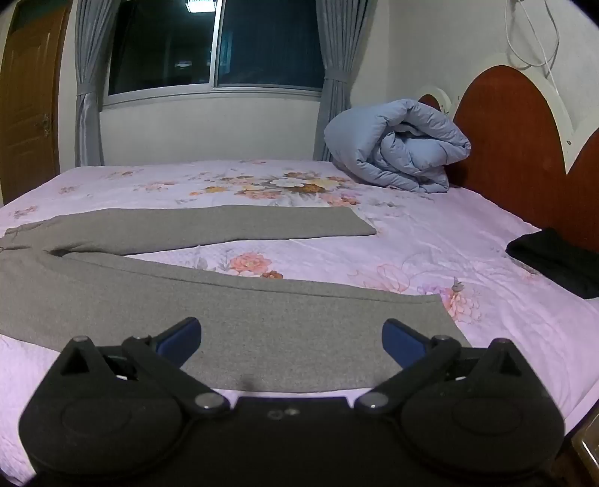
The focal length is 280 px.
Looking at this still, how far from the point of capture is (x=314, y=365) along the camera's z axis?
0.244m

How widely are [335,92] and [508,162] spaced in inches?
49.26

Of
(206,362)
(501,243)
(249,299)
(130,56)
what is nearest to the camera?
(206,362)

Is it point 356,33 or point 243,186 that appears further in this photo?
point 356,33

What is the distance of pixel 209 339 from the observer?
0.259m

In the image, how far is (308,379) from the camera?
229 millimetres

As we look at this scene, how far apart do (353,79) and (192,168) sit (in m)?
1.355

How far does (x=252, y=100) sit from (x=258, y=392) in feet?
6.101

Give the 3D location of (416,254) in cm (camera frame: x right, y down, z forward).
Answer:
(21.6, -0.8, 47.4)

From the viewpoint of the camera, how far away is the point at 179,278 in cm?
34.3

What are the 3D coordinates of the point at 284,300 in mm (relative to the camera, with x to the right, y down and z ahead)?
(-16, 49, 323)

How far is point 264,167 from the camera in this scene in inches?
45.24

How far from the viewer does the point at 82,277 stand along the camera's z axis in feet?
1.020

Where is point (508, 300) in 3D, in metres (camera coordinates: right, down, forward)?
(0.338, 0.067, 0.348)

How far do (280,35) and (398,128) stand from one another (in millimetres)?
1339

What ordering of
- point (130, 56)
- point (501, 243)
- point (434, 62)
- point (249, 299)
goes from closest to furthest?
point (249, 299) → point (501, 243) → point (434, 62) → point (130, 56)

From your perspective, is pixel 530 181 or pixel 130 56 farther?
pixel 130 56

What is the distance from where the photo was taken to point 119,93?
1406 mm

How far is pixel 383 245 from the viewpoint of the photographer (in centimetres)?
49.2

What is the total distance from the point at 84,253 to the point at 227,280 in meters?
0.271

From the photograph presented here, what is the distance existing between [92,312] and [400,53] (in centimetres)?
208.6

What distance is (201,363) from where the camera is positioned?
232mm

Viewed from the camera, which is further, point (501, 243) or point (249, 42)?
point (249, 42)
